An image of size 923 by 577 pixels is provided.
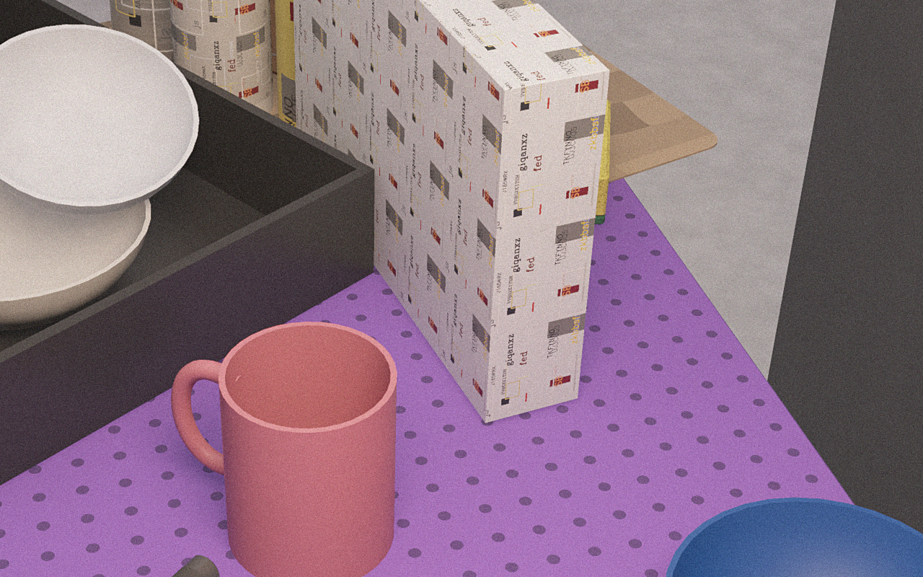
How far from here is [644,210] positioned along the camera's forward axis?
1.119 m

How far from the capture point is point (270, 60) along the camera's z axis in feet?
3.885

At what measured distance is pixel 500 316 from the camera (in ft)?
2.928

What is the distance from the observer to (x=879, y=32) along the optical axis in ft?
4.365

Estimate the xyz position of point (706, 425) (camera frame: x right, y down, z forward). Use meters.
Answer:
(0.136, 0.077, 0.941)

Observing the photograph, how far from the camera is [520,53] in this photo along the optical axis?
0.842 m

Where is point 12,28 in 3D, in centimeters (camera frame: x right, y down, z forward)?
(-32.2, -18.7, 121.2)

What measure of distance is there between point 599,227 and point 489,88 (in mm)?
289

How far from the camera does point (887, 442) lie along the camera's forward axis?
4.630 ft

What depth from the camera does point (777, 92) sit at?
10.422 feet

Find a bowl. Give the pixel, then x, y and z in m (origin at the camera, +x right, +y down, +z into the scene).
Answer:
(91, 119), at (-0.228, -0.104, 1.041)

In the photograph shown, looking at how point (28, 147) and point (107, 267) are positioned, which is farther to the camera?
point (28, 147)

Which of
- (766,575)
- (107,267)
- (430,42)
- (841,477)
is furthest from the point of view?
(841,477)

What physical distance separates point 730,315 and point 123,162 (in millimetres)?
1685

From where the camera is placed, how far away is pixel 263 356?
835mm

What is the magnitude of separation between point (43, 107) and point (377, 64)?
0.719 feet

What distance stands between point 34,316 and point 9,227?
0.128m

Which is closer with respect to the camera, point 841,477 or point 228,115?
point 228,115
